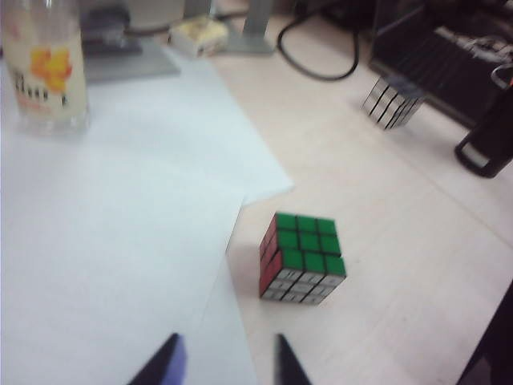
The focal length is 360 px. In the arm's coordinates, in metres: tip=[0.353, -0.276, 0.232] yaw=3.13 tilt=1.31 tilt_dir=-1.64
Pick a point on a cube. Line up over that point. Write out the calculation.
Cube: pixel (300, 256)
Where the gripper would land: below the image
Gap right in the image ~ 0.072 m
Gap up in the image ~ 0.136 m
Image right, in the arm's axes = (cos(yaw), sin(yaw)) = (cos(3.13), sin(3.13)) = (-1.000, 0.012)
Image up, in the arm's axes = (-sin(yaw), cos(yaw)) = (-0.012, -1.000)
Move = gap right * image right + gap up * image up = 0.072 * (-1.000, 0.012) + 0.136 * (-0.012, -1.000) = (-0.074, -0.135) m
New position = tip + move = (0.353, -0.276) + (-0.074, -0.135) = (0.279, -0.411) m
Length of the move = sqrt((-0.074)**2 + (-0.135)**2) = 0.154 m
Lined up before the move (within 0.02 m)? 0.154 >= 0.02, so no
